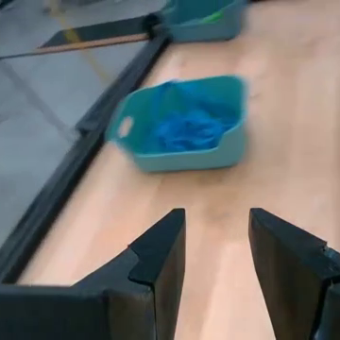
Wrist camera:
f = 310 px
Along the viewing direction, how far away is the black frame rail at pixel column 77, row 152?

43.2 cm.

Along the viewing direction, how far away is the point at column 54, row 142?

218.6 cm.

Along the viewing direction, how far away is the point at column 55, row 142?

218.1 cm.

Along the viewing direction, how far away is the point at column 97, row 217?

35.6 cm.

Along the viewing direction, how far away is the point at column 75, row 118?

230.4 cm.

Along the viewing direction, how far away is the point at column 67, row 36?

359.1 cm.

